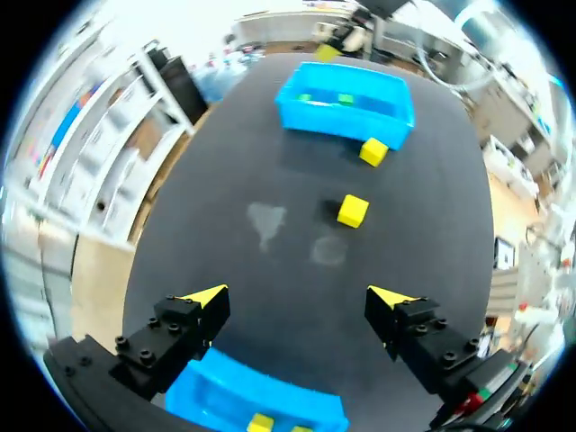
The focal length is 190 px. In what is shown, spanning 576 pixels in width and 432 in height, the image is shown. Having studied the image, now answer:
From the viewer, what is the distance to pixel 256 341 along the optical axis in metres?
0.22

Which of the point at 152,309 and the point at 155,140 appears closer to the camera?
the point at 152,309

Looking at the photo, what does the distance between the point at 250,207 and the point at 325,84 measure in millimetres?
324

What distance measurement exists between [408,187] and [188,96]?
176.0 centimetres

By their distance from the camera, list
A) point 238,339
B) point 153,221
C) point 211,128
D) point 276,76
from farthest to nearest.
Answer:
point 276,76 > point 211,128 > point 153,221 > point 238,339

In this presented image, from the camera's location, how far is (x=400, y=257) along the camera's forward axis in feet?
0.78

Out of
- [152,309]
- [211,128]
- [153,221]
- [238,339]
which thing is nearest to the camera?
[238,339]

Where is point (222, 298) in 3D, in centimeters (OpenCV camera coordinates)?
(-4.3, 4.6, 9.8)

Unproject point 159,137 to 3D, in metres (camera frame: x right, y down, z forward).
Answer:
(-1.146, -0.693, 1.168)

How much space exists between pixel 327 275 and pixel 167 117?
1.78 m

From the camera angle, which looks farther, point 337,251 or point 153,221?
point 153,221

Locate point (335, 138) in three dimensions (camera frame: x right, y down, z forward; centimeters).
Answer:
(6.9, -14.7, 31.4)

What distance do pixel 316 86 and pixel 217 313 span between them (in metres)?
0.46

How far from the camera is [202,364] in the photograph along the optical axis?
0.16 metres

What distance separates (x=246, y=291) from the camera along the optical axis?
24.4 centimetres

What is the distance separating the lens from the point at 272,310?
233 millimetres

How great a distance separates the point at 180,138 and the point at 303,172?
1.64m

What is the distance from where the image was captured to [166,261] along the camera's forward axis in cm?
26.8

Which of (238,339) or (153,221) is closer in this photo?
(238,339)

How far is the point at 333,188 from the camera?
281 mm

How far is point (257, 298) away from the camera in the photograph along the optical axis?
0.24 meters

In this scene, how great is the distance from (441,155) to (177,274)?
53.8 cm

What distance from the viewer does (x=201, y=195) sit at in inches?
11.91
